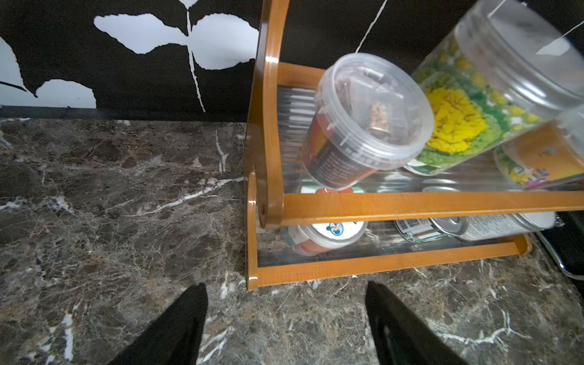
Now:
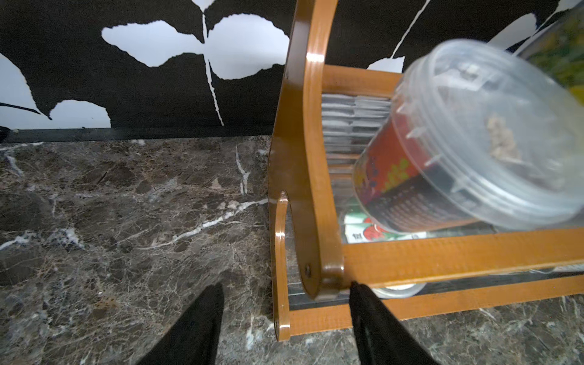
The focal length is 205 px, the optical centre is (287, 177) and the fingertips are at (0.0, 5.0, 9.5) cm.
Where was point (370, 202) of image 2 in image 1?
[310, 164]
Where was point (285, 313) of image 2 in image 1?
[253, 267]
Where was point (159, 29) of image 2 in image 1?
[148, 21]
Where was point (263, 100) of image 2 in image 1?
[242, 90]
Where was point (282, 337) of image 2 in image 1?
[251, 287]
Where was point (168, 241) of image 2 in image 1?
[152, 210]
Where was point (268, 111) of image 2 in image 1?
[246, 101]
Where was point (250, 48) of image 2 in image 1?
[229, 43]
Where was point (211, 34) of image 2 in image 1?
[194, 29]
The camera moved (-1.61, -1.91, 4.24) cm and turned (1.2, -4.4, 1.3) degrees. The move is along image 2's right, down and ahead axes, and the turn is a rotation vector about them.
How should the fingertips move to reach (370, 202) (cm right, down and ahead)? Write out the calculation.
Same point in image 1: (310, 164)
Lens distortion: small
With the camera's turn undone = (310, 164) rotated by (-1.2, 4.4, -1.3) degrees = (326, 167)
Parallax in x = 326 - 370 = -44 px
Pixels from centre = 326 - 287 = 39 px
Depth = (focal length * move right - pixels from centre * move ahead) / parallax = (205 * (-1.61) - 39 * 4.24) / (-44) = (-330.05 - 165.36) / (-44) = -495.41 / (-44) = 11.3 cm
Right of the camera = (x - centre x) * depth / focal length = (370 - 287) * 11.3 / 205 = 4.6 cm
Down from the camera = (y - centre y) * depth / focal length = (202 - 177) * 11.3 / 205 = 1.4 cm
Offset = (right, down, depth) - fingertips = (4.6, 1.4, 11.3) - (0.0, 5.0, 9.5) = (4.6, -3.6, 1.8) cm
Between the fingers? no
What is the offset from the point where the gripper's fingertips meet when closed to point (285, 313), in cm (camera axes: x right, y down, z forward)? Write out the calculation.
Same point in image 1: (253, 267)
Lens distortion: small
With the camera's turn undone = (253, 267) rotated by (-1.2, 4.4, -1.3) degrees = (271, 272)
Parallax in y = 272 - 313 = -41 px
Pixels from centre = 272 - 177 = 95 px
Depth = (focal length * move down - pixels from centre * move ahead) / parallax = (205 * (-1.91) - 95 * 4.24) / (-41) = (-391.55 - 402.8) / (-41) = -794.35 / (-41) = 19.4 cm
Right of the camera: about -0.2 cm
Down from the camera: about 12.1 cm
Offset = (right, down, depth) - fingertips = (-0.2, 12.1, 19.4) - (0.0, 5.0, 9.5) = (-0.2, 7.1, 9.9) cm
Between the fingers? no
